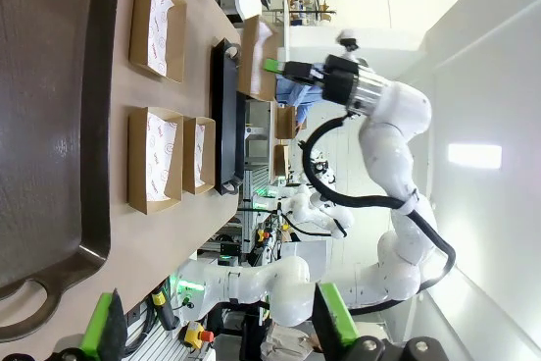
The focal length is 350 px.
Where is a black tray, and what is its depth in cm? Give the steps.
Pixel: (227, 101)
Opposite edges: (226, 39), (232, 193)
Apparent span = sqrt((232 - 226)^2 + (193 - 39)^2) = 154 px
Real span ≈ 42.4 cm
Depth = focal length * real span / apparent span = 350 * 42.4 / 154 = 96.4 cm
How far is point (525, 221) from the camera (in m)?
1.79
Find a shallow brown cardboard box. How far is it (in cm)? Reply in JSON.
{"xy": [208, 170], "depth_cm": 78.2}
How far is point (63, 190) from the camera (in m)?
0.32
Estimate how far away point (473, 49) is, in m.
2.57
